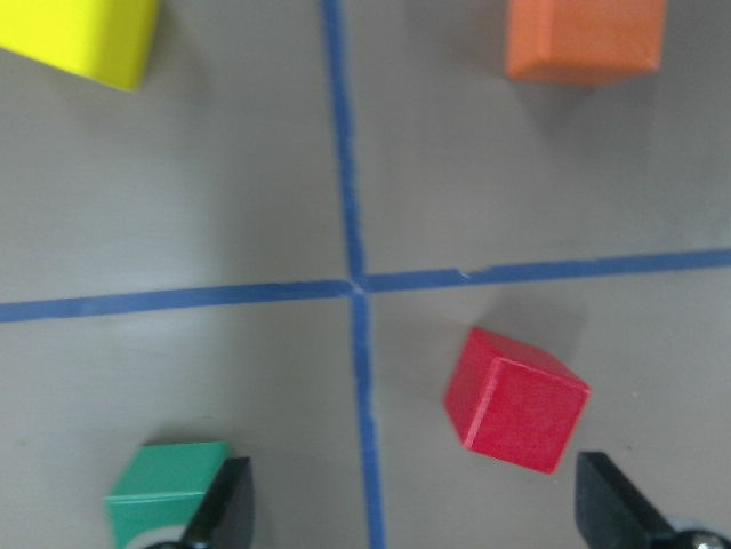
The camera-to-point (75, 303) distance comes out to 12.3 inches.
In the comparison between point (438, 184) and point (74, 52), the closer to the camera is point (74, 52).
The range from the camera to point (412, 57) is 11.4 inches.
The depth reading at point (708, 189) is 12.5 inches.
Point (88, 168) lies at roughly 11.7 inches from the camera.
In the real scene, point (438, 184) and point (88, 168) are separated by 7.8 inches, point to point.
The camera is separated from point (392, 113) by 11.7 inches.
